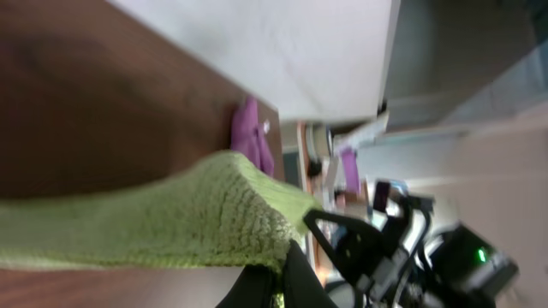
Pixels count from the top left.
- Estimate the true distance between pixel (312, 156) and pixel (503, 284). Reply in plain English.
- Measured in 3D, the distance from pixel (312, 156) to pixel (503, 284) is 42.1in.
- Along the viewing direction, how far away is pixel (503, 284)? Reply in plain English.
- Seen from the camera, pixel (503, 284) lies at a depth of 11.7in.
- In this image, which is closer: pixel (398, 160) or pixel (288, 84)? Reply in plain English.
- Out of pixel (398, 160) and pixel (288, 84), closest to the camera is pixel (288, 84).
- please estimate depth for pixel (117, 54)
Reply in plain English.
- Pixel (117, 54) sits 13.7in from the camera.
